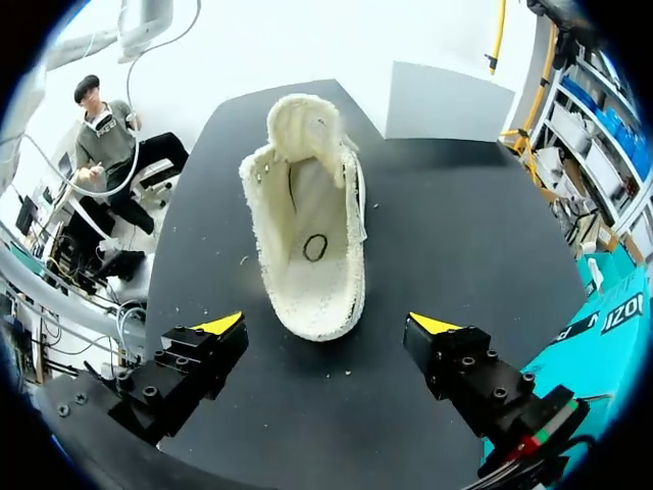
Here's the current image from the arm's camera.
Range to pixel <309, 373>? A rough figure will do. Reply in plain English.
About 16 centimeters from the camera.
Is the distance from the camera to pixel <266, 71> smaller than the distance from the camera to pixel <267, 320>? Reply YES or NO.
NO.
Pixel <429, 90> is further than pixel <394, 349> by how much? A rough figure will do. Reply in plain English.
Around 7 centimeters deeper.
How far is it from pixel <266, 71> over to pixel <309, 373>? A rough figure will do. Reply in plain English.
I'd say 153 centimeters.
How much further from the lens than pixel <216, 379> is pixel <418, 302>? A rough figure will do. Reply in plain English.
Roughly 12 centimeters.
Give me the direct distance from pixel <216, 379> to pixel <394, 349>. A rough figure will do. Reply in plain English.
Around 15 centimeters, point to point.
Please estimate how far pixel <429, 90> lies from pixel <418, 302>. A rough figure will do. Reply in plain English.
Just about 30 centimeters.
